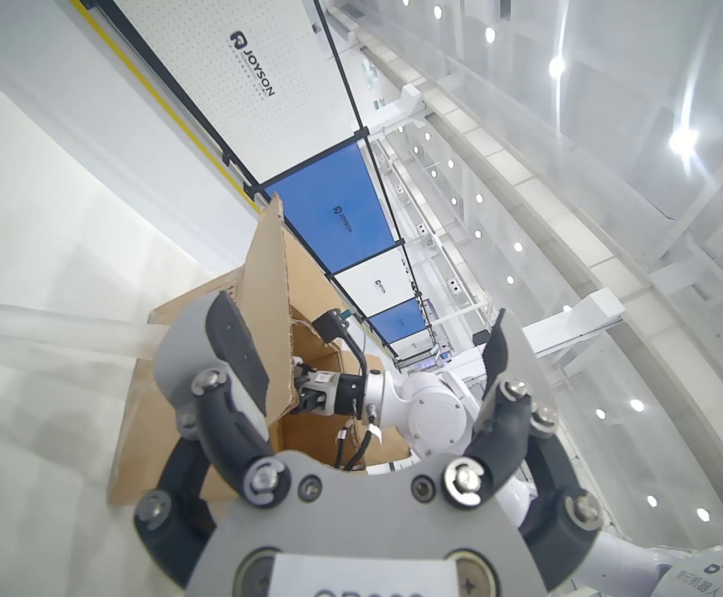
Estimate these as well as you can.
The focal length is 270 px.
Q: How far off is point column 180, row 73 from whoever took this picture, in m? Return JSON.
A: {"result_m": 1.59}
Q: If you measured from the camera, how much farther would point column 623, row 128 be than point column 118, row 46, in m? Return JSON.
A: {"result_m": 2.45}
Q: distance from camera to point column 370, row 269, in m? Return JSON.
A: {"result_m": 3.49}
